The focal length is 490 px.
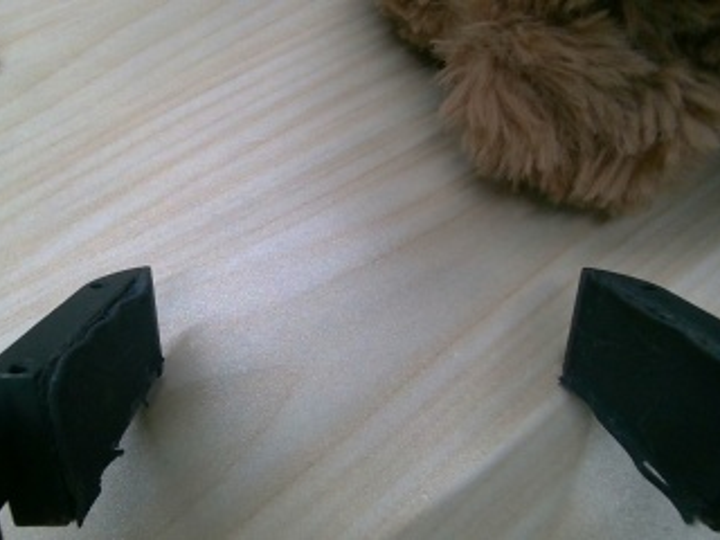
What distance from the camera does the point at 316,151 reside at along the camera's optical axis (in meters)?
0.125

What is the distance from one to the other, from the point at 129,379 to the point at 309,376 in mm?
36

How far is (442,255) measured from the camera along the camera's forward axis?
11.2 cm

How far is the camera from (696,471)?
67 mm

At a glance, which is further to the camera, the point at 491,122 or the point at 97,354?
the point at 491,122

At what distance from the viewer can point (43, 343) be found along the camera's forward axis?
60 millimetres

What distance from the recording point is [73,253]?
0.108 metres

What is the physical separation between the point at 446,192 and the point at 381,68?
45 millimetres

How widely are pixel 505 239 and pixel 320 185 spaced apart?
4.5 cm

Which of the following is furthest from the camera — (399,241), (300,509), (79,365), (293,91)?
(293,91)

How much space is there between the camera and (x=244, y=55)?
141 mm

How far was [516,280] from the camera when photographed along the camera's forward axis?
11.1 cm

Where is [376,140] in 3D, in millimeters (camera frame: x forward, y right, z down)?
(127, 4, -33)

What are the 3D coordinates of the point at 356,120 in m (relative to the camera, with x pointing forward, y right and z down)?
(0.130, -0.001, -0.040)

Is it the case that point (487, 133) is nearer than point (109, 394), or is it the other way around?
point (109, 394)

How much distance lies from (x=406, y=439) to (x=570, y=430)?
0.103 feet

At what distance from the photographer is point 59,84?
13.4 cm

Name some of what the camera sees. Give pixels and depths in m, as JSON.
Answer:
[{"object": "furry bear limb", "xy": [574, 124], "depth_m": 0.101}]
